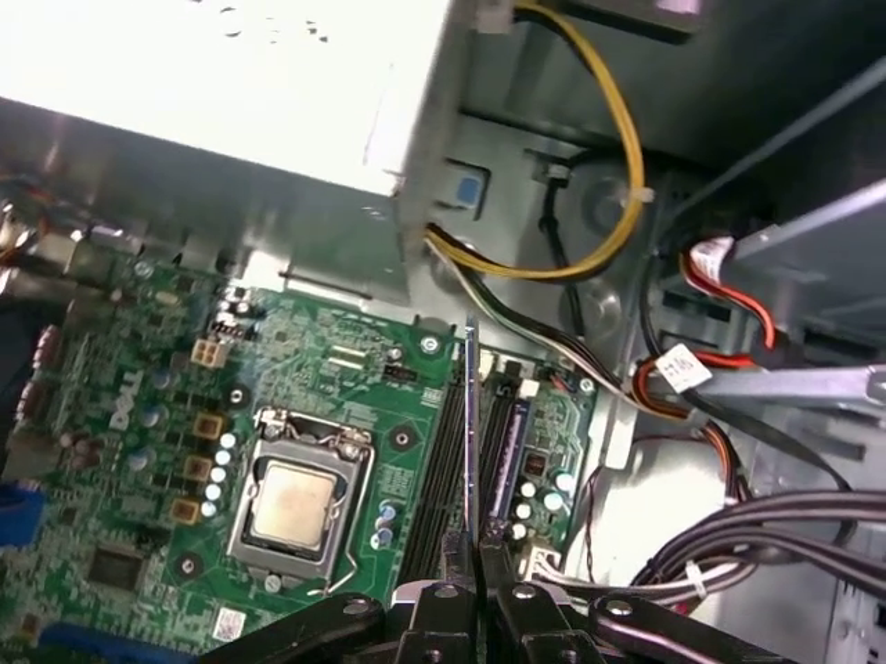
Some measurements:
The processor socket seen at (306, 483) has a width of 49 mm.
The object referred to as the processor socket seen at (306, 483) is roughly 69 mm long.
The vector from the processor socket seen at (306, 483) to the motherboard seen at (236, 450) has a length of 35 mm.
